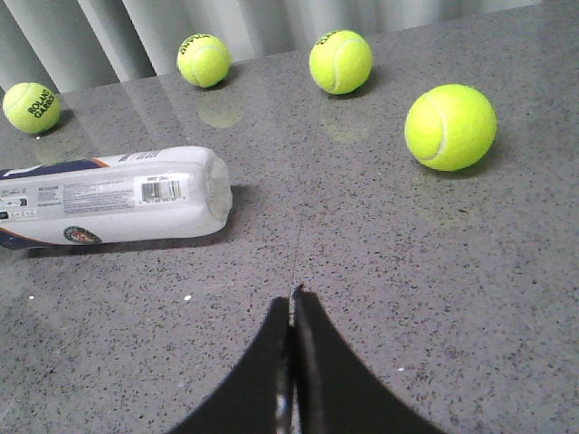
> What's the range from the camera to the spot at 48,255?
408 millimetres
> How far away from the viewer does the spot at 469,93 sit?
334 millimetres
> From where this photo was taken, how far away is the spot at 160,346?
303 millimetres
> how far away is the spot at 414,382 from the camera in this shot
244 millimetres
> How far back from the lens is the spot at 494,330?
256 millimetres
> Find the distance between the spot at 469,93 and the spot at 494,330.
174 millimetres
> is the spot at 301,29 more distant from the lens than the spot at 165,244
yep
